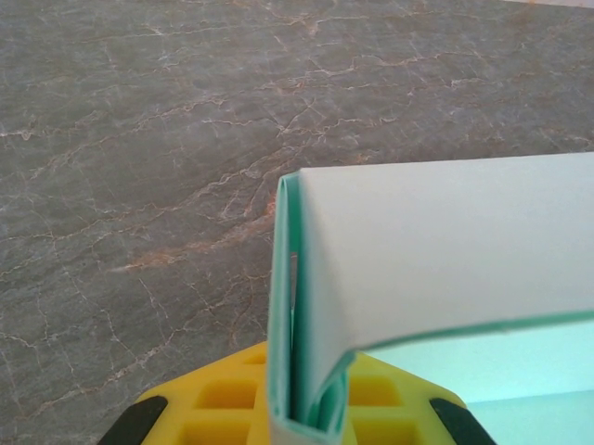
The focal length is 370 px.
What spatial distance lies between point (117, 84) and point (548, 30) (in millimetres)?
458

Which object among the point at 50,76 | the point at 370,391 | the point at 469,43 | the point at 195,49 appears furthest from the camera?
the point at 469,43

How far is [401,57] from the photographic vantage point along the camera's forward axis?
0.337 metres

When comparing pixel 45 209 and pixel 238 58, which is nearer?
pixel 45 209

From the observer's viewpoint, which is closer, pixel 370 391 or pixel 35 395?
pixel 370 391

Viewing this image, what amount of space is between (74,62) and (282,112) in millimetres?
159

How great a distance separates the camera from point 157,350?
6.98 inches

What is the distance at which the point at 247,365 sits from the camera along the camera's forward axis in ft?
0.248

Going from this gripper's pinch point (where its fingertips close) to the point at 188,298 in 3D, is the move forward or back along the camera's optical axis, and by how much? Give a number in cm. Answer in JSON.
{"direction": "forward", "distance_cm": 9.9}

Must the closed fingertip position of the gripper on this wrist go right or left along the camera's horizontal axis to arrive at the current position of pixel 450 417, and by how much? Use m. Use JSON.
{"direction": "right", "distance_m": 0.024}

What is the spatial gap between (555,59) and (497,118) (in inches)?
5.64

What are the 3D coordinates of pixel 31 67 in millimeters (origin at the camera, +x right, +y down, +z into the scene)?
(-188, -112, 260)

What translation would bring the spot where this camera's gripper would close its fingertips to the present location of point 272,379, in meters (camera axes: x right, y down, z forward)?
(-0.005, -0.005, -0.023)

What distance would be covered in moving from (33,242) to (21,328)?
4.7cm

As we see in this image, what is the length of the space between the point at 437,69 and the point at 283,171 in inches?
7.87

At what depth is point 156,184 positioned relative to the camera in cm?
22.6

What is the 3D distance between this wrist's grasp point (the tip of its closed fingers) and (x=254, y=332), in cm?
10.0

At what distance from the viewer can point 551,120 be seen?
32.3 cm

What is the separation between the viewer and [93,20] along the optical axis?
296mm

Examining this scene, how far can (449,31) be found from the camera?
1.231 ft

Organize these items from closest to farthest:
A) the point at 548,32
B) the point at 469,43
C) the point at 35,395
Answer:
1. the point at 35,395
2. the point at 469,43
3. the point at 548,32

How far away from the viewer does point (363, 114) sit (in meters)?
0.288

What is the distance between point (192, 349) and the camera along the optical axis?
0.180m

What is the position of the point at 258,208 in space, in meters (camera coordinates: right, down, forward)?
(-0.021, -0.010, 0.229)

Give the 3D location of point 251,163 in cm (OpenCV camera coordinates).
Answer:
(-2.8, -4.0, 24.6)

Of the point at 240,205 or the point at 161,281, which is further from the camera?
the point at 240,205

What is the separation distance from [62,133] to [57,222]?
67mm
